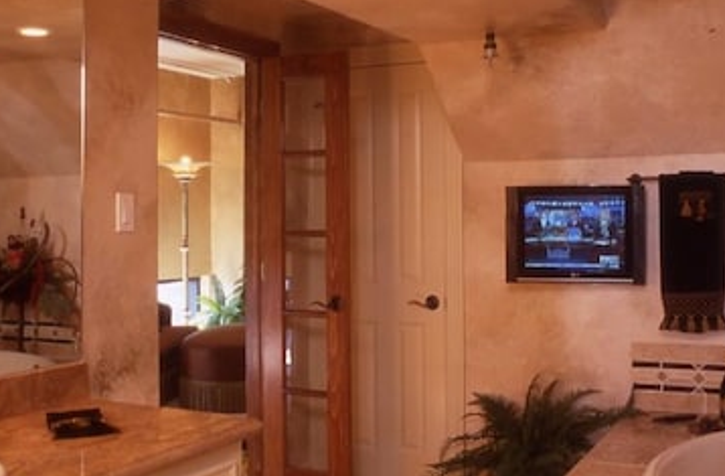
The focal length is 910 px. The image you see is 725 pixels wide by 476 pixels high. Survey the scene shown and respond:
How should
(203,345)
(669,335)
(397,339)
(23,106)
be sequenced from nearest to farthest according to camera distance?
(23,106) → (669,335) → (397,339) → (203,345)

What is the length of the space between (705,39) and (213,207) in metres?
5.51

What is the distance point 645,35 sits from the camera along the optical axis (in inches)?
131

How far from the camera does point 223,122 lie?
24.6 feet

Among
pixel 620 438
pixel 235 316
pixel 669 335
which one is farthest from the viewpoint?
pixel 235 316

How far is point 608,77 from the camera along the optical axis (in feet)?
11.4

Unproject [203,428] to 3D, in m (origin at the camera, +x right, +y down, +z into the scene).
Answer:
(-0.37, 0.45, 2.18)

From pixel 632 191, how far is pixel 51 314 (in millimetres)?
2316

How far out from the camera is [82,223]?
255cm

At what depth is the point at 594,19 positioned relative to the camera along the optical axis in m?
3.22

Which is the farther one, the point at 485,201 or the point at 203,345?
the point at 203,345

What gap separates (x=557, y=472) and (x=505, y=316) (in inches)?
28.0

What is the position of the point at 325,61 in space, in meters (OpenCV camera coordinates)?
(-0.17, -0.80, 4.09)

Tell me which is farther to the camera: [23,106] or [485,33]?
[485,33]

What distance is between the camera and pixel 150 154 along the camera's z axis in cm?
279

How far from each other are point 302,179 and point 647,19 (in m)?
1.80

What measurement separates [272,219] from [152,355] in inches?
59.9

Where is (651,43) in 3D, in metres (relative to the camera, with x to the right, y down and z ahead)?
(1.07, -0.72, 3.33)

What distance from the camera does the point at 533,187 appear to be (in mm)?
3891

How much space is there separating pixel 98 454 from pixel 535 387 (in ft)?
7.72

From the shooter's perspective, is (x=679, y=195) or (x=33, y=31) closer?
(x=33, y=31)

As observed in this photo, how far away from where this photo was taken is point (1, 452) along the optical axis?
1.98m

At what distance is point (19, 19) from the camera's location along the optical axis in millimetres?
2399
